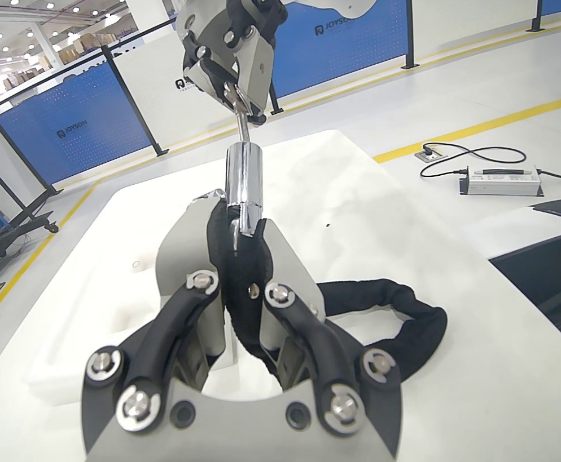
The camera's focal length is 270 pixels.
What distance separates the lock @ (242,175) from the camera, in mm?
124 mm

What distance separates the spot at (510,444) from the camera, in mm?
176 mm

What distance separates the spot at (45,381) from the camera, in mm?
215 mm

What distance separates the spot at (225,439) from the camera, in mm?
54 mm

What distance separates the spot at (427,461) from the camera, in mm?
177 mm

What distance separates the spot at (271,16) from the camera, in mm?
168 mm

